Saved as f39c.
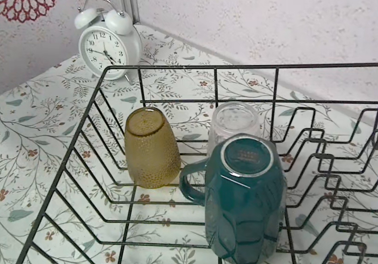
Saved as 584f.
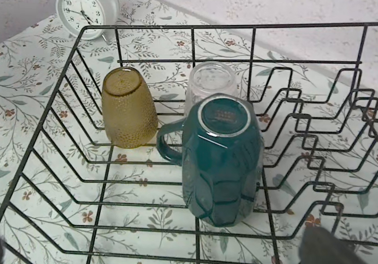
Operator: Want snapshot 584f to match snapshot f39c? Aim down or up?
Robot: up
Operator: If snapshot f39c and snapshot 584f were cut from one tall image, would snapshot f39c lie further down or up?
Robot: up
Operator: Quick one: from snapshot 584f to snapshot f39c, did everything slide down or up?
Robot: down
